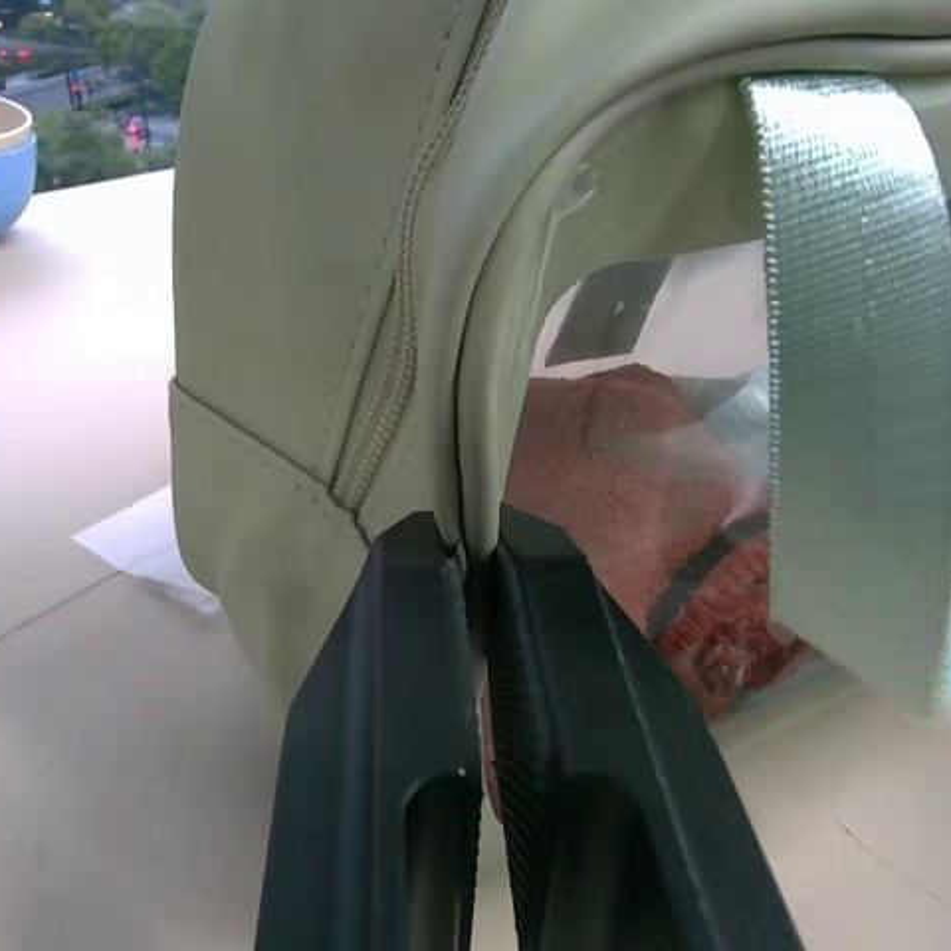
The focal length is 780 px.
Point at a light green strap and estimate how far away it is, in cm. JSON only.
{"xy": [868, 454], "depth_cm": 8.4}
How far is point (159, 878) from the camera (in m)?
0.157
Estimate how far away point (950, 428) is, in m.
0.081
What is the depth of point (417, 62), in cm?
9.6
